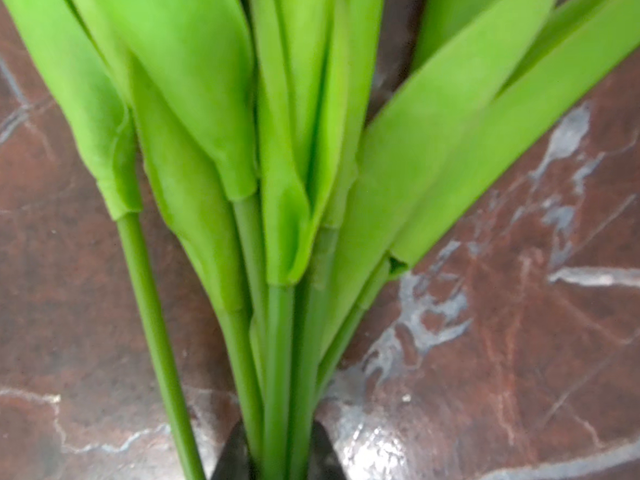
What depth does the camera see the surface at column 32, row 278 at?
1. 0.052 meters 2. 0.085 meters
2
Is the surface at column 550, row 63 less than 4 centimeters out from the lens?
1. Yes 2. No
2
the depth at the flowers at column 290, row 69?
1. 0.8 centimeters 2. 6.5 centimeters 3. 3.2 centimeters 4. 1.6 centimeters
2
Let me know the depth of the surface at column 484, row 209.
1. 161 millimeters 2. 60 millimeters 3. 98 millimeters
3
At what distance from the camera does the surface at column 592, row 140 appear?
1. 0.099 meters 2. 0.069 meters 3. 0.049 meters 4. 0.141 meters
1
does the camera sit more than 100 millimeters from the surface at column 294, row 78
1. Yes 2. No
2
